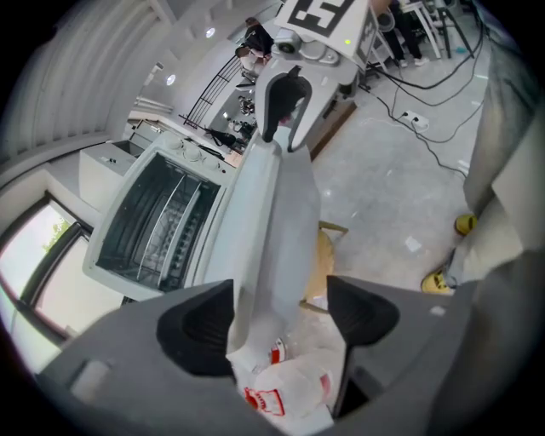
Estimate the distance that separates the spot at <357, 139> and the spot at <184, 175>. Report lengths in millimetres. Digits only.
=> 1311
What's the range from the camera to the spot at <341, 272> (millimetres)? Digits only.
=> 650
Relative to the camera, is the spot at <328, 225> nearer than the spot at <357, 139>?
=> yes
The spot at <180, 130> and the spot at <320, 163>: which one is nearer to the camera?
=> spot at <320, 163>
